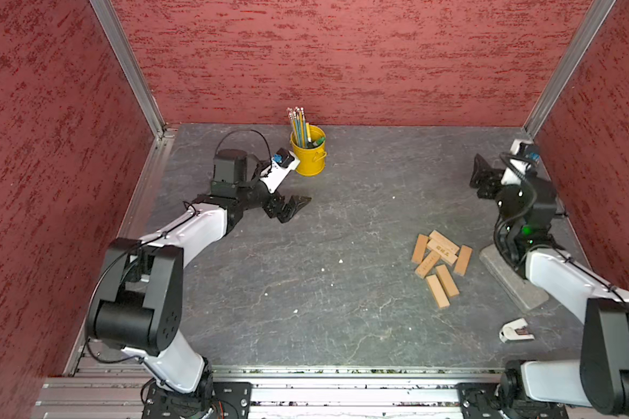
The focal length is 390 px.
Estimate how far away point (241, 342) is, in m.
0.832
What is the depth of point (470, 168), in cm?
114.2
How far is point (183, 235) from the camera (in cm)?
55.1
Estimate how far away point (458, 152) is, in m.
1.186
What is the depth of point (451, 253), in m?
0.955
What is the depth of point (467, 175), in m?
1.125
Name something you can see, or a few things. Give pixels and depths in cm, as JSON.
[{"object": "bundle of coloured pencils", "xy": [302, 133], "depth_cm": 105.3}]
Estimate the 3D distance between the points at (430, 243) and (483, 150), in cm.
39.3
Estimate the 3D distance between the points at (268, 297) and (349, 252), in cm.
22.0
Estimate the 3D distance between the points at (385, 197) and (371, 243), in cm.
15.0
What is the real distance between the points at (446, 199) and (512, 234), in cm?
37.4
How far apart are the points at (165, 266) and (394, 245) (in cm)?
62.8
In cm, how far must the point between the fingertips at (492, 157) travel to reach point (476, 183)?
9.5
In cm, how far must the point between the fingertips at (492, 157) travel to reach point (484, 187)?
10.9
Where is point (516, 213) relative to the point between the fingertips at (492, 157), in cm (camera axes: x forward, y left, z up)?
-17.2, 3.0, -10.3
